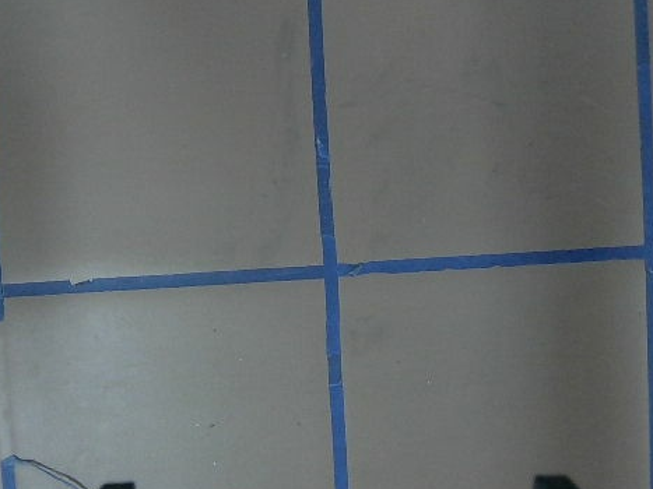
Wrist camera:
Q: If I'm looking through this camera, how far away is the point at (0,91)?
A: 45.7 cm.
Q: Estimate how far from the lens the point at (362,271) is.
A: 48.1 cm.
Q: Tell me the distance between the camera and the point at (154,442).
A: 47.2 cm.
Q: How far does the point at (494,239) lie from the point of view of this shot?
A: 48.9 cm.
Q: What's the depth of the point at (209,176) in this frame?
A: 47.1 cm.
